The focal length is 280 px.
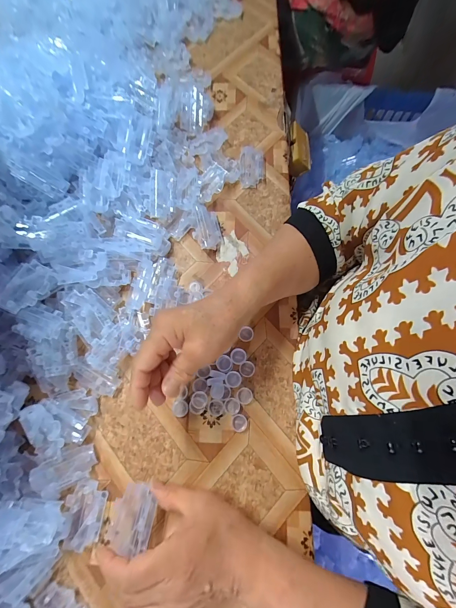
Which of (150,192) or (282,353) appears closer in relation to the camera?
(282,353)

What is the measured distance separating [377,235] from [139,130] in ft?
1.217

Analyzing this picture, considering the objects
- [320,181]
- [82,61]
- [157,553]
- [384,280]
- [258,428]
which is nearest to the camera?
[384,280]

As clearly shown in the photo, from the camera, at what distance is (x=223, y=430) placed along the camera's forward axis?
0.347 meters

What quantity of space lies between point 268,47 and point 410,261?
56.7 centimetres

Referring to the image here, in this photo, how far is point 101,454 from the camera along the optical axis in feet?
1.131

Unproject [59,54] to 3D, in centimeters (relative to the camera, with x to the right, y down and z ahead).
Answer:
(-23.9, -35.5, 39.2)

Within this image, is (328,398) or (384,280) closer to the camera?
(384,280)

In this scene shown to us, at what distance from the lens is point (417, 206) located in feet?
0.734

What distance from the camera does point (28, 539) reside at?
0.275 meters

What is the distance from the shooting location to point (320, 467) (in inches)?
11.27

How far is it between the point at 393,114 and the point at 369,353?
1.018 meters

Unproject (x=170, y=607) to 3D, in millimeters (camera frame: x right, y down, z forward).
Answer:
(-51, 266, 242)

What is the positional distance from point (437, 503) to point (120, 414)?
328mm

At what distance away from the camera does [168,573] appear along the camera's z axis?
0.782 feet

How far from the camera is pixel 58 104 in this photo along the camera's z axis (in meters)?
0.375

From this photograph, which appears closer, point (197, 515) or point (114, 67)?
point (197, 515)

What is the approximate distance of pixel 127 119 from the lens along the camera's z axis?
40.5cm

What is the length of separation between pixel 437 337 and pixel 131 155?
16.96 inches

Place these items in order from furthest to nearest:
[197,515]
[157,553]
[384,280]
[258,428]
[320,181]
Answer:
[320,181] → [258,428] → [197,515] → [157,553] → [384,280]

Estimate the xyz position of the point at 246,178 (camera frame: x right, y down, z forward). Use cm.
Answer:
(2.8, -19.6, 42.9)

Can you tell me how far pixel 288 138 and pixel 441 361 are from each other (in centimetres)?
42.6

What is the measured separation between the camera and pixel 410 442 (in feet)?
0.612
